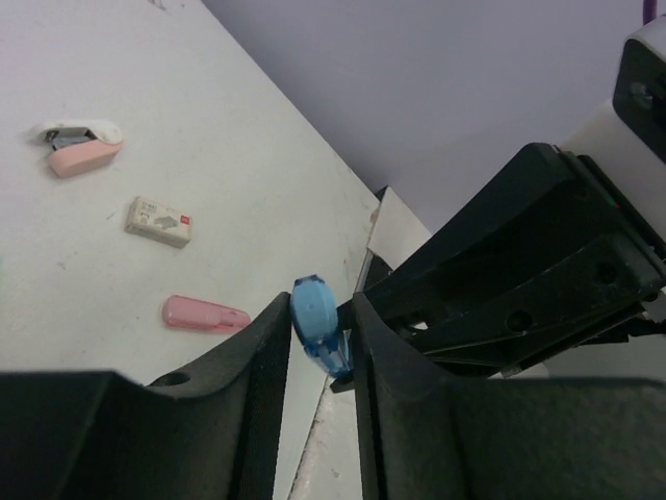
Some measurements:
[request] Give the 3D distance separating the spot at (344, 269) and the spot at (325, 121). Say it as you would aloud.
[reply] thirty centimetres
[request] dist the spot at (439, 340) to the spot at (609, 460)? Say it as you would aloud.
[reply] thirteen centimetres
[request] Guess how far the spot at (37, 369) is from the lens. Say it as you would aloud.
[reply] twenty-seven centimetres
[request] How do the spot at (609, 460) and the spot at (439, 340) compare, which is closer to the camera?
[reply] the spot at (609, 460)
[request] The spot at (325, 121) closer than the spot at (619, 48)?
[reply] no
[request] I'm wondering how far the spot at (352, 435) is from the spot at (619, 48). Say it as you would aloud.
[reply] sixty-one centimetres
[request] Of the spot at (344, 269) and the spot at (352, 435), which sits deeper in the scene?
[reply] the spot at (344, 269)
